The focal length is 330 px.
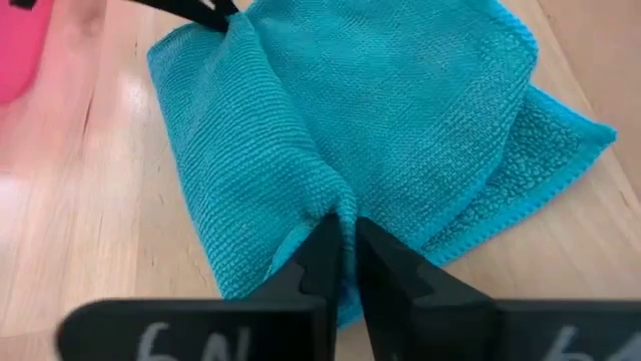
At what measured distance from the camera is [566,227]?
0.091 m

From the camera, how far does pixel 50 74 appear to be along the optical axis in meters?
0.237

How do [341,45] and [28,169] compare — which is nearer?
[341,45]

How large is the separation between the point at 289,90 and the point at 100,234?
0.404ft

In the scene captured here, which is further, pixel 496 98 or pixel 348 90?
pixel 348 90

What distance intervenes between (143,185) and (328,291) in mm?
139

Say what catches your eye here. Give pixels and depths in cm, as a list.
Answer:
- teal towel [336,210]: 10.5 cm

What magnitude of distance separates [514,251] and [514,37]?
0.072 meters

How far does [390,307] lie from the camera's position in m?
0.074

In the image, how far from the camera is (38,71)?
0.803 feet

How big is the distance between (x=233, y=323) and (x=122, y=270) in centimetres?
14.7

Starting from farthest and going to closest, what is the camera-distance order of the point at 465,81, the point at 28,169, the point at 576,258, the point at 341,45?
the point at 28,169
the point at 341,45
the point at 465,81
the point at 576,258

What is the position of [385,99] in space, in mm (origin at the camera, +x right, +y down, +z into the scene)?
(25, -31, 125)

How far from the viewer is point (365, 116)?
12.6 centimetres

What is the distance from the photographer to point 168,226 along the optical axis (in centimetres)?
15.0

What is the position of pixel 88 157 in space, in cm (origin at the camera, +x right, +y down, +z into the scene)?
(-13.5, -1.3, 18.9)

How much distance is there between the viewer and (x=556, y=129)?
0.098 metres

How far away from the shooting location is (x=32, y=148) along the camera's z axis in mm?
217
